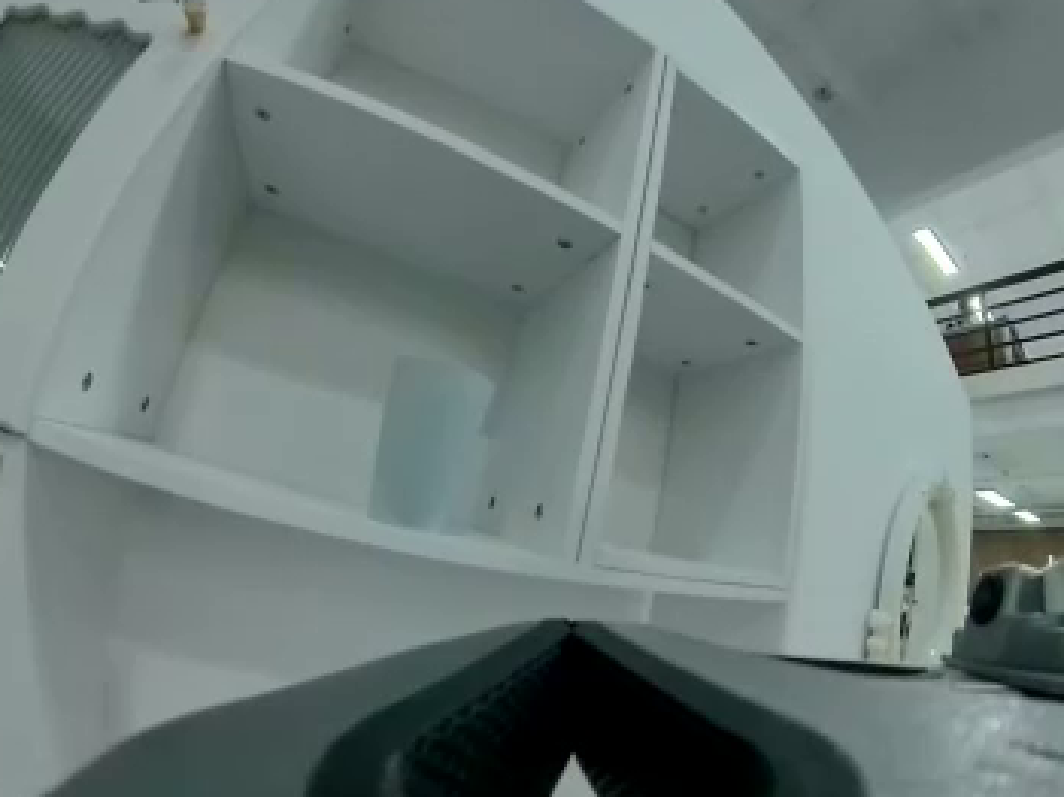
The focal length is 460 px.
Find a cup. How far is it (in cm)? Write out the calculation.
Location: (431, 443)
Endpoints: (381, 436), (483, 452)
Apparent span = sqrt((483 - 381)**2 + (452 - 436)**2) = 103 px
Physical span ~ 7.6 cm
Distance from the camera = focal length * physical span / apparent span = 460 * 7.6 / 103 = 33.9 cm
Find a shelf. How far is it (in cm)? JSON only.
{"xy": [277, 501], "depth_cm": 25.5}
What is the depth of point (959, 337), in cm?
360.5
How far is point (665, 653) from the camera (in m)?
0.087
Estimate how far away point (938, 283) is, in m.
4.304
